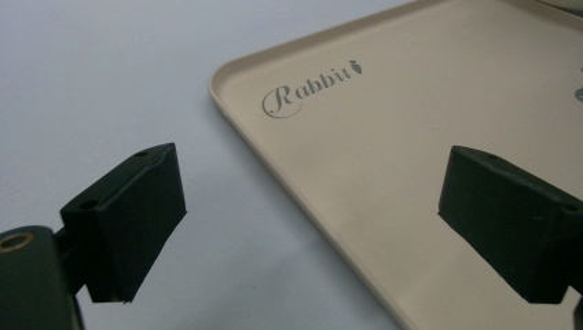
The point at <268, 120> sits 209 mm from the camera.
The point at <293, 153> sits 192 mm from the camera.
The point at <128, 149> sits 188 mm from the camera.
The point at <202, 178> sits 178 mm from the camera.
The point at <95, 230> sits 63 mm from the camera.
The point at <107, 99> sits 217 mm from the camera.
